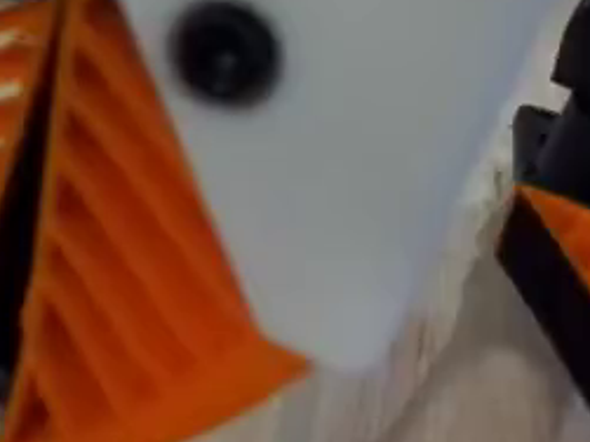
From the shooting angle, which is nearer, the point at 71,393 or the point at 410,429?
the point at 71,393

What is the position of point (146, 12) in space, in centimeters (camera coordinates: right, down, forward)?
(-1.6, -2.3, 9.2)

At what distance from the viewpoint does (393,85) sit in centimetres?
8.8

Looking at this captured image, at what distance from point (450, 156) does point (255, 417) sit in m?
0.283

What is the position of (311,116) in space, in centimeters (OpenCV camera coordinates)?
(0.2, -1.1, 9.2)

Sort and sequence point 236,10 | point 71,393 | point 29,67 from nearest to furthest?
1. point 236,10
2. point 29,67
3. point 71,393

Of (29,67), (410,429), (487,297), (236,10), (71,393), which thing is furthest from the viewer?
(487,297)

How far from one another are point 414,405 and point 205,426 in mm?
275

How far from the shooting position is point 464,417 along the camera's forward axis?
0.392 meters

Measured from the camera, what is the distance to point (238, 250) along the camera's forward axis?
0.337ft

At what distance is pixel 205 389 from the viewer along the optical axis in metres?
0.119

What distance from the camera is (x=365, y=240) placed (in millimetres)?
97

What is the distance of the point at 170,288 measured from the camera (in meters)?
0.116

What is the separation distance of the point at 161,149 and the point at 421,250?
3.3 cm

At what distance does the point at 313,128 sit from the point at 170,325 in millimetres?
40

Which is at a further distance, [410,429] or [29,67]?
[410,429]

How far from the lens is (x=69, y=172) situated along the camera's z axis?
111 millimetres

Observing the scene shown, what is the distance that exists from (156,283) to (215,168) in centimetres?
2.5

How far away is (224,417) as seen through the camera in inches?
4.85

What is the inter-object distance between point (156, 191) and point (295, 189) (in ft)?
0.070

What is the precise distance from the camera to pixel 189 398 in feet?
0.398

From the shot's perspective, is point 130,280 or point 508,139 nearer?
point 130,280

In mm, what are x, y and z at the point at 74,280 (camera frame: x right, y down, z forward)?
(-32, 9, 121)
